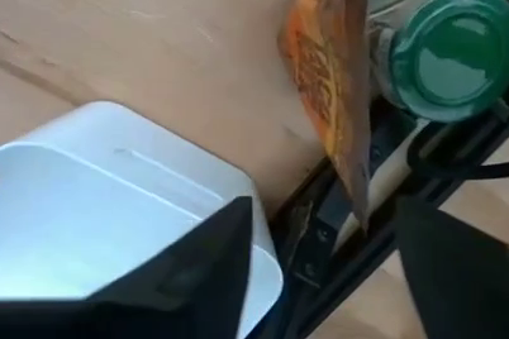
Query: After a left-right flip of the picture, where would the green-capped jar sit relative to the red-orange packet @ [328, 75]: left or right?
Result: left
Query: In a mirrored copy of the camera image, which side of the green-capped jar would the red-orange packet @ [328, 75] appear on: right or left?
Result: right
